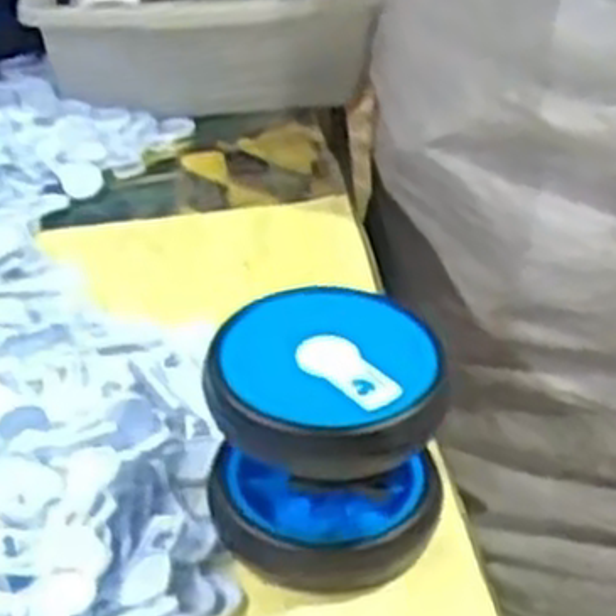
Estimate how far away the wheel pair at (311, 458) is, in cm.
73.9
